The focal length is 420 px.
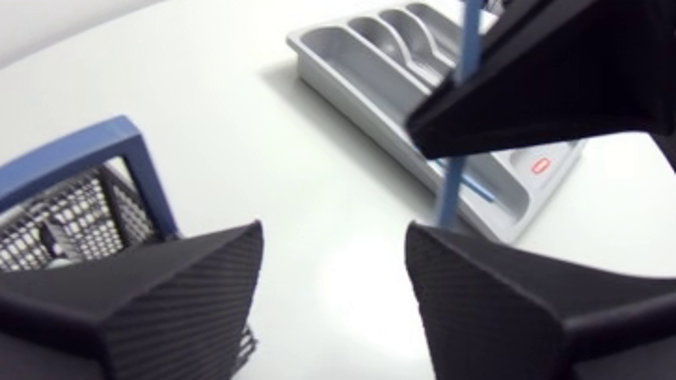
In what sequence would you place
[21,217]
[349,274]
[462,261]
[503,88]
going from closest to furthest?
[462,261] → [503,88] → [21,217] → [349,274]

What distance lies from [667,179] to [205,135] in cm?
71.9

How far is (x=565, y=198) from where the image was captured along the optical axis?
48.9 cm

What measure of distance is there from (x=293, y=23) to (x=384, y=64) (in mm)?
202

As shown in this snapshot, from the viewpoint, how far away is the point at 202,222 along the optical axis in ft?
1.24

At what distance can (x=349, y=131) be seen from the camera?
490 millimetres

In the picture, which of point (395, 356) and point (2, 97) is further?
point (2, 97)

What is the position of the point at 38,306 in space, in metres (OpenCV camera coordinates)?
(-0.036, 0.016, 0.041)

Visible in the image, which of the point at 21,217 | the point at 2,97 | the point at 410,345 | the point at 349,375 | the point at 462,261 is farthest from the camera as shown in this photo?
the point at 2,97

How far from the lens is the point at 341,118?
1.644ft

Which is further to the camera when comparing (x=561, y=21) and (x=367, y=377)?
(x=367, y=377)

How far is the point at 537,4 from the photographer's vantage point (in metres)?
0.12

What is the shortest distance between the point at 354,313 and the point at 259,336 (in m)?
0.08

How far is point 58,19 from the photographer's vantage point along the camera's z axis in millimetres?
491

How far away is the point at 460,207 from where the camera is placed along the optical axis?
407 mm

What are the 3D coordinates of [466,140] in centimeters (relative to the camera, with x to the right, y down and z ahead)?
(3.9, -1.4, 12.3)

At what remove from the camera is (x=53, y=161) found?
13.8 cm

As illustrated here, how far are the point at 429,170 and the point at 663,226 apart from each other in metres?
0.41

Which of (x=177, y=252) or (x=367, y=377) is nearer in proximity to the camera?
(x=177, y=252)

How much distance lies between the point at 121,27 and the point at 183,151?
280 millimetres

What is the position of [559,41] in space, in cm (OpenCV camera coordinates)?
(6.0, -3.8, 9.8)

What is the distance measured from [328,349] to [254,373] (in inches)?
2.49

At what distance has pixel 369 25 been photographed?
0.57 meters
